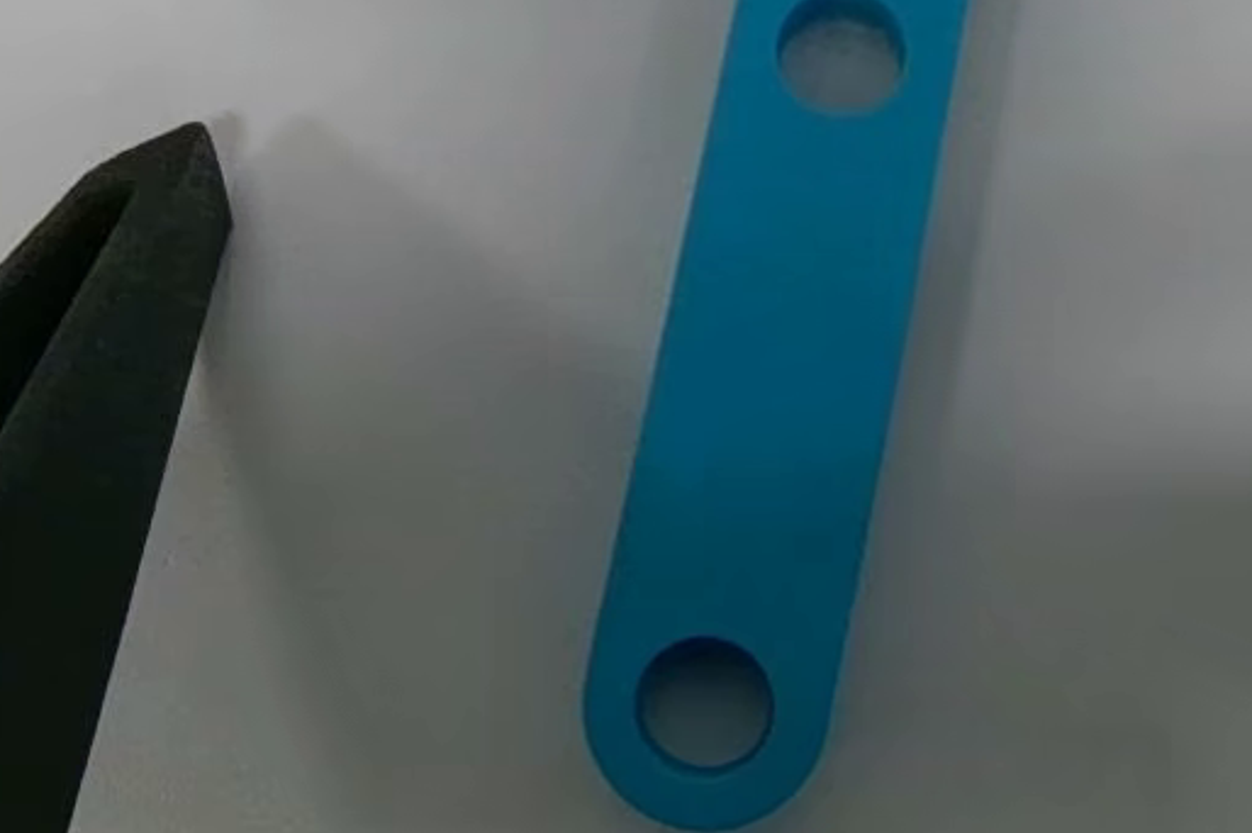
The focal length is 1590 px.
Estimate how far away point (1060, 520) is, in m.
0.128
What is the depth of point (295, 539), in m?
0.128
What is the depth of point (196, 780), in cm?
12.4
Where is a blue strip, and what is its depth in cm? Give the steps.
Location: (763, 437)
Edges: (718, 92), (942, 138)
Size in the image = sqrt((942 - 718)**2 + (138 - 92)**2) = 229 px
True size ~ 1.8 cm
Distance from the camera = focal length * true size / size in the image = 1590 * 1.8 / 229 = 12.5 cm
